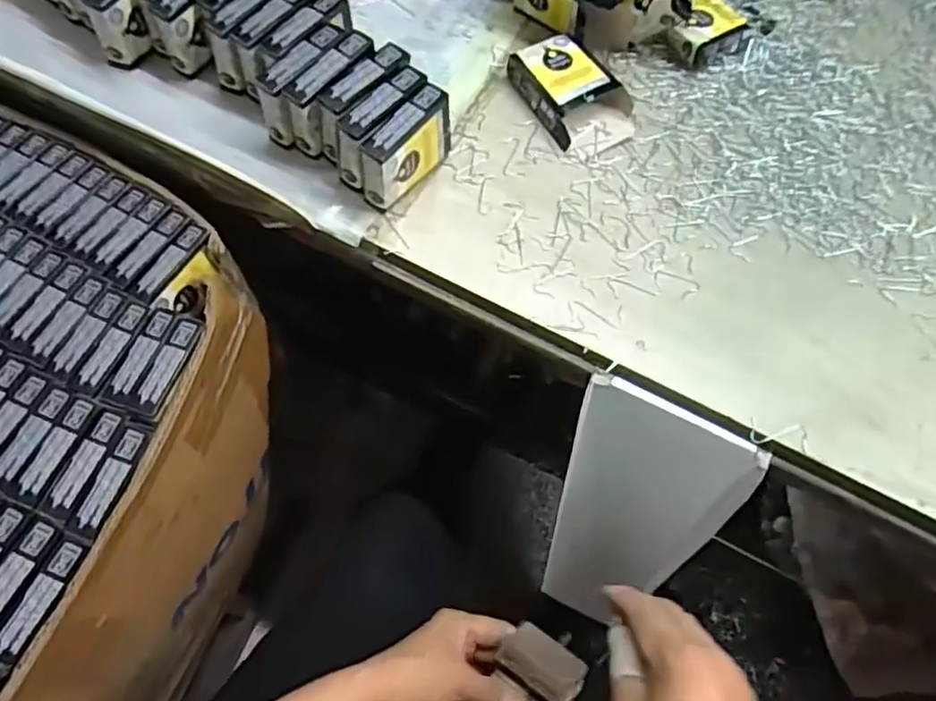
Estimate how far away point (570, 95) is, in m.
0.48
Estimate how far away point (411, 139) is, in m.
0.44
